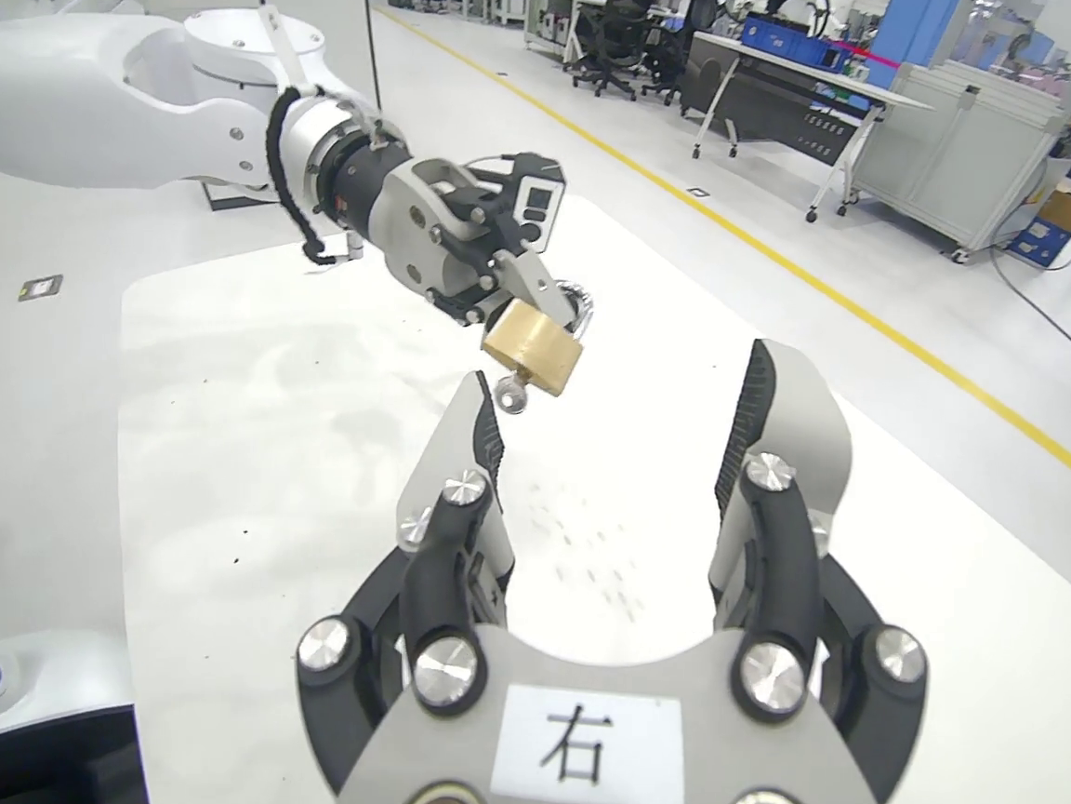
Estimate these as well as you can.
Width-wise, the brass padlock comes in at three centimetres.
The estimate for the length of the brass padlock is five centimetres.
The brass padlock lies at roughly twenty-one centimetres from the camera.
